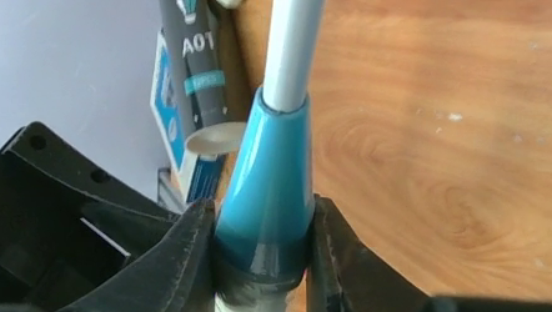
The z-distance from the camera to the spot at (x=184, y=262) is 9.5 cm.
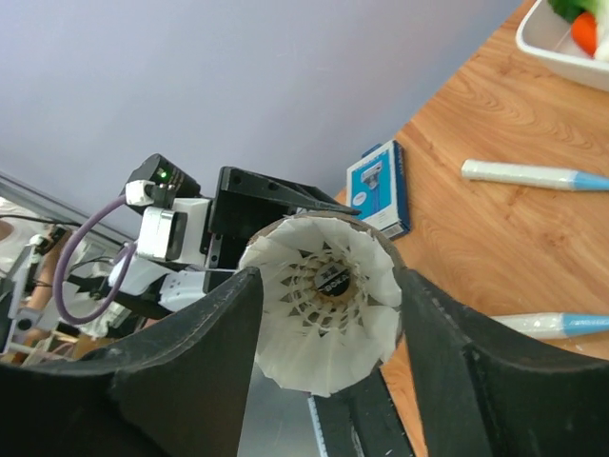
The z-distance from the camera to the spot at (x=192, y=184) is 42.6 cm.
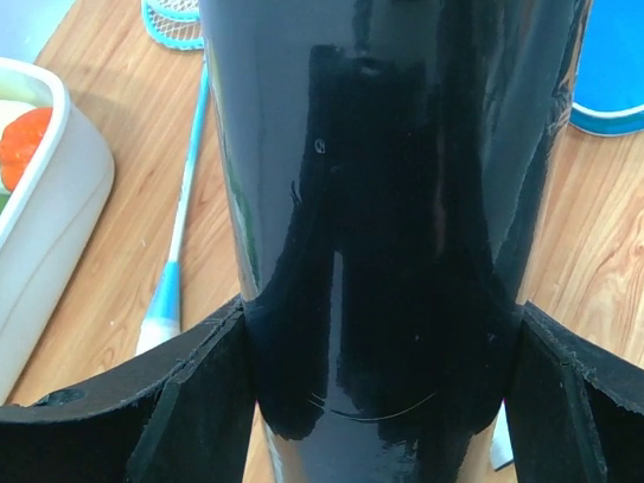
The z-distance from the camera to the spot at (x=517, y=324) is 11.4 cm.
